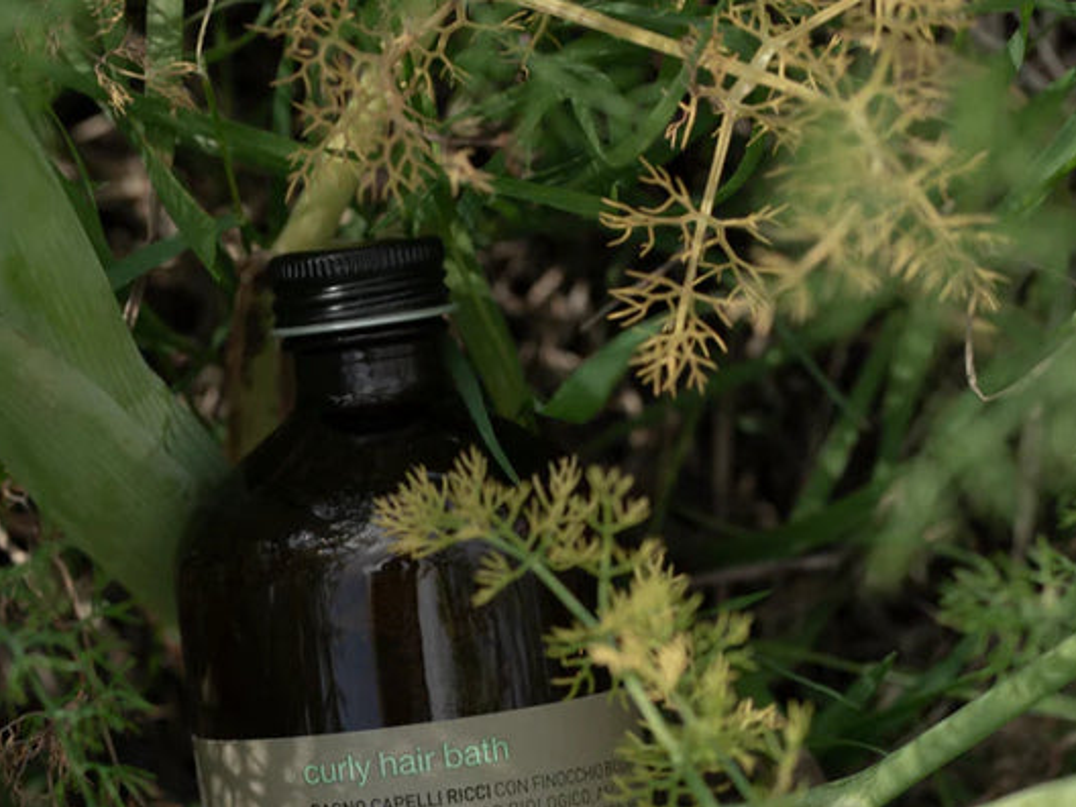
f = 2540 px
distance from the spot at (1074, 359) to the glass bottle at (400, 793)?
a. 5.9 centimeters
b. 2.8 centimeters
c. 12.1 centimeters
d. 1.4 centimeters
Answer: c.
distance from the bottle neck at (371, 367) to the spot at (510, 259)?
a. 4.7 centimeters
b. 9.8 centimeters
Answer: b.
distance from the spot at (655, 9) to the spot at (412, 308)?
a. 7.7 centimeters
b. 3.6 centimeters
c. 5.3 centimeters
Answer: c.
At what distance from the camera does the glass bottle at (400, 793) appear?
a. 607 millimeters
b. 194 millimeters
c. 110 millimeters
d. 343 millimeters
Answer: d.
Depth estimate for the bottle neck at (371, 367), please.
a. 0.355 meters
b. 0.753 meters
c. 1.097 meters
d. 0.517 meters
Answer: a.
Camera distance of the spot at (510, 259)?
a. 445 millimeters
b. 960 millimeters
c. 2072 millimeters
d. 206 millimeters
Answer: a.
